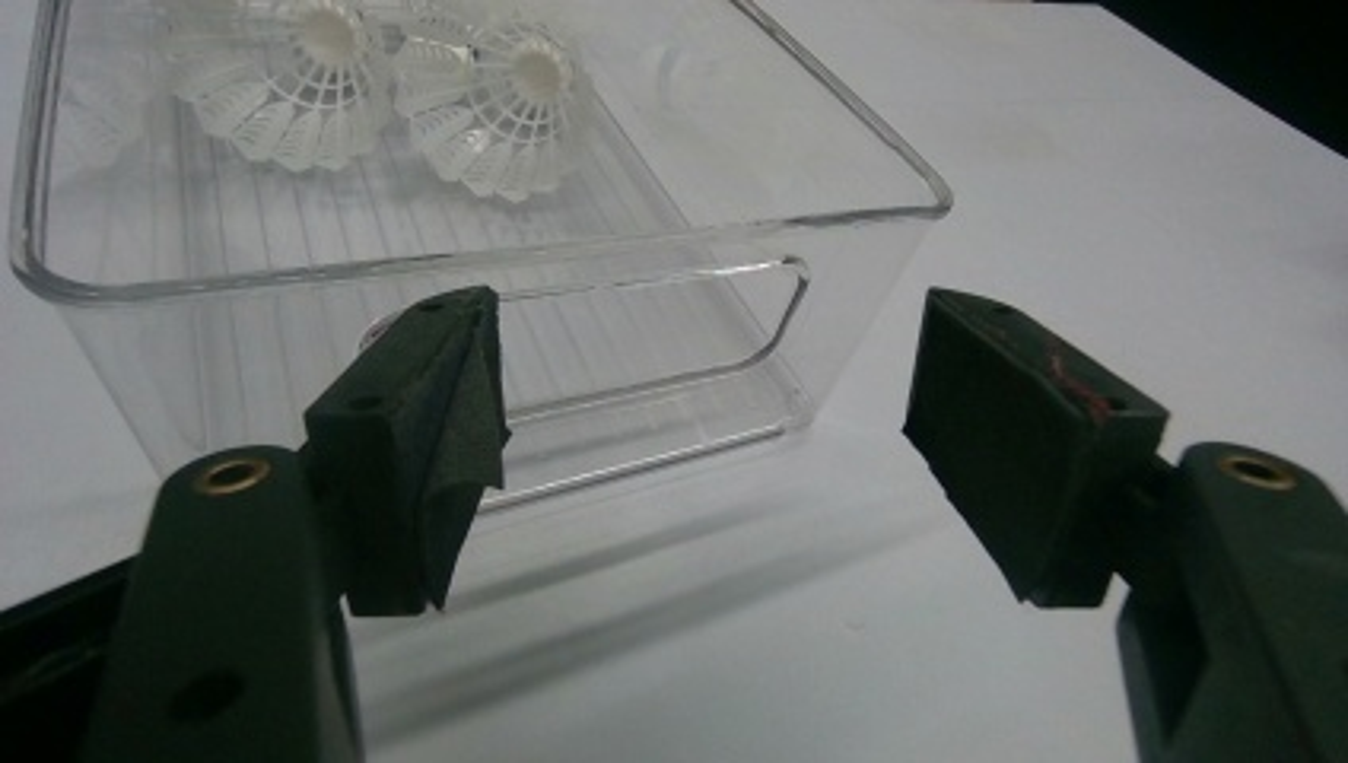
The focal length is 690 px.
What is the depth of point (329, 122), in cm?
23.6
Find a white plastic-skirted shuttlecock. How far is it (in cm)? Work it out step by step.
Pixel: (284, 74)
Edge pixels: (173, 85), (389, 85)
Size in the image = 389 - 173 = 216 px
Actual size ~ 7.4 cm
Depth = focal length * actual size / size in the image = 690 * 7.4 / 216 = 23.6 cm
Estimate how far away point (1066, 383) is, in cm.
8.0
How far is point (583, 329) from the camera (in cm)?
20.3
